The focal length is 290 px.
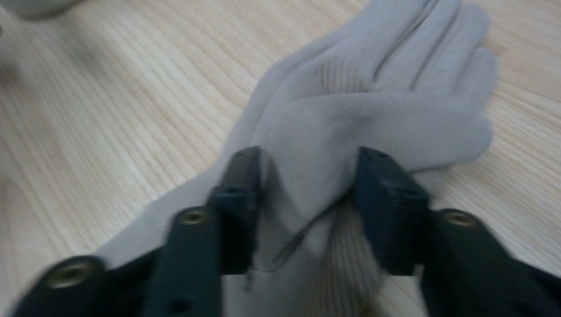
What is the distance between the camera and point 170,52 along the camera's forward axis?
167mm

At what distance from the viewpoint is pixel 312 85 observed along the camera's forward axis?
0.116 m

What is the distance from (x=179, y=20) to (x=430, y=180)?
0.552 feet

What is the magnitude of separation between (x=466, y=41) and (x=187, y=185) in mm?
128

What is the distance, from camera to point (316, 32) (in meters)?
0.161

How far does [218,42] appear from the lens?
166mm

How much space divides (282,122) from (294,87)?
0.021 metres

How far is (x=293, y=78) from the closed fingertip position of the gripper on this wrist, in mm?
44

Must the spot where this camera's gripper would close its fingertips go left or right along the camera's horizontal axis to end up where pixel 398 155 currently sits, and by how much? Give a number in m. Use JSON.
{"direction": "right", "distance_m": 0.030}

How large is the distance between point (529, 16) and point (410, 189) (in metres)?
0.152

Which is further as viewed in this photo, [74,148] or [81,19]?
[81,19]

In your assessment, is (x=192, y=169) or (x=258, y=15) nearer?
(x=192, y=169)

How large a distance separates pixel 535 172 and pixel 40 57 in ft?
0.876

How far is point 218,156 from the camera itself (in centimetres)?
12.8

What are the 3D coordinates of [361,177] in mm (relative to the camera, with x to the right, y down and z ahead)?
(24, 6, 86)

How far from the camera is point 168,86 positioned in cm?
15.6

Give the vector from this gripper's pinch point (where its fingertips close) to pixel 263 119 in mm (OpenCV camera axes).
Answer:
(-15, -22, 1)

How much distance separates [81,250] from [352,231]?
112 millimetres

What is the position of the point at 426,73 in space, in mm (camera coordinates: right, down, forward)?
(55, -32, 107)

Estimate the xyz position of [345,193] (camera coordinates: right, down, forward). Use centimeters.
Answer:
(2.1, 1.1, 9.3)

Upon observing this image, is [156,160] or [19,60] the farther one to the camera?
[19,60]

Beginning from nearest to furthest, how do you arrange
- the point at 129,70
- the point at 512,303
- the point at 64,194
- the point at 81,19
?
the point at 512,303 < the point at 64,194 < the point at 129,70 < the point at 81,19

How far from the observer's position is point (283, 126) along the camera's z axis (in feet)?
0.338

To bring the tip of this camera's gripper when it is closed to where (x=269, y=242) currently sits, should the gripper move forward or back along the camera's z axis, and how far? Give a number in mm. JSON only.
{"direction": "back", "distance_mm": 23}

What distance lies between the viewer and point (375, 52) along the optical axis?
11.4 centimetres

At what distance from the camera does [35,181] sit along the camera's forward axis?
0.138m

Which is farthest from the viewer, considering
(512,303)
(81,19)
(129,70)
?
(81,19)
